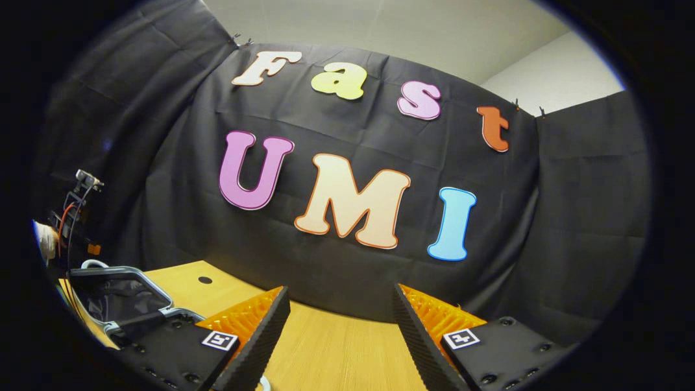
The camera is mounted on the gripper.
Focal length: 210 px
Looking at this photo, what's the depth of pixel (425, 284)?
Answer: Around 699 mm
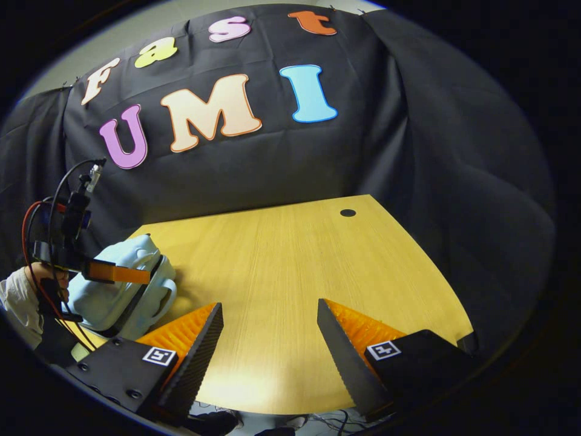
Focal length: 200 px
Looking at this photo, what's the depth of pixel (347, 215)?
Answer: Around 679 mm
